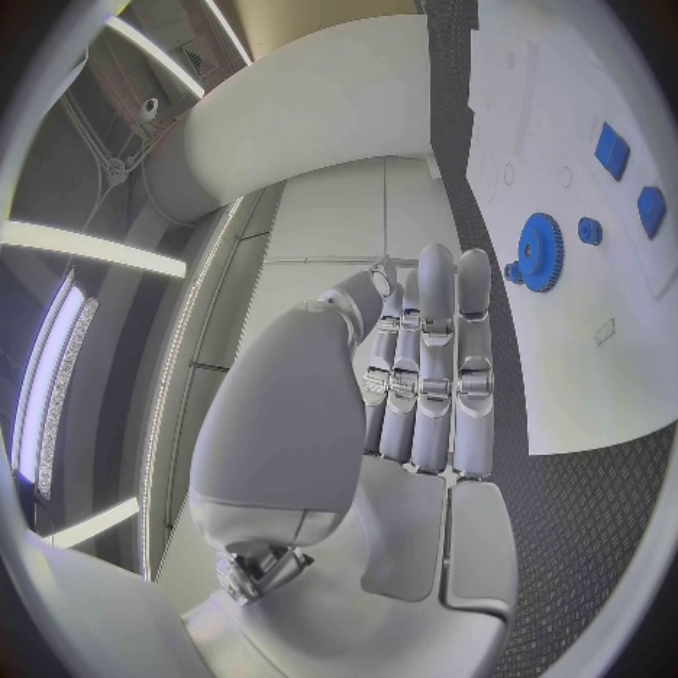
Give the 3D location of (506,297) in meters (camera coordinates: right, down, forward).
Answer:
(0.221, -0.044, 0.203)

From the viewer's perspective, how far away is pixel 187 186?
1.274m

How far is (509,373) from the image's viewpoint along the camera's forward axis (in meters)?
0.200

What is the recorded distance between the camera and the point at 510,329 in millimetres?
195

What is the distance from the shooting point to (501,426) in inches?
8.23

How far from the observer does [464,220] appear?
1.077ft

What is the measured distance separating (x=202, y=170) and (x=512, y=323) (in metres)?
1.988

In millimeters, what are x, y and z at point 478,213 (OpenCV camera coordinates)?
(234, -170, 257)

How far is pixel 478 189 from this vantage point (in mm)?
239

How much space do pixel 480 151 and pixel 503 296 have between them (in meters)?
0.184

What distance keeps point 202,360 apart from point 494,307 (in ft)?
7.806

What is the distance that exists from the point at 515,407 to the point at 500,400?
0.044 meters

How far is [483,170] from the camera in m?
0.210

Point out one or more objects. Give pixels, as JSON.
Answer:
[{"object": "gear", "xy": [539, 251]}]

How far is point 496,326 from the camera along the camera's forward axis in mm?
239
